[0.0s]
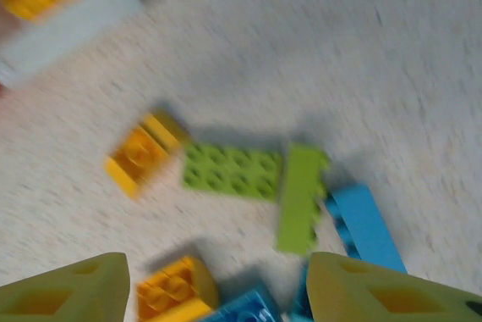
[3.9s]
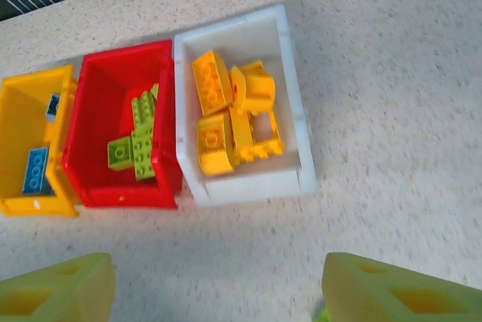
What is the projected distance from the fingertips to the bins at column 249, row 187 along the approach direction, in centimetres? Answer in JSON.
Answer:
{"value_cm": 20.0}
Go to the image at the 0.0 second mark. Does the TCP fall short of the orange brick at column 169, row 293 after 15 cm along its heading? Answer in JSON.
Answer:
{"value": false}
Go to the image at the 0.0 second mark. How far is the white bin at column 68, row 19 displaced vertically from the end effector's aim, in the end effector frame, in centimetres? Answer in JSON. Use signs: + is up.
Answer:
{"up_cm": 5.0}
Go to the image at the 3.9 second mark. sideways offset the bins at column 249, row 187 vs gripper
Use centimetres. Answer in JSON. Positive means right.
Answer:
{"right_cm": 3.3}
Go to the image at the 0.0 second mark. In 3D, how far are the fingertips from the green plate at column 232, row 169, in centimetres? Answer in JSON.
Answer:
{"value_cm": 12.2}
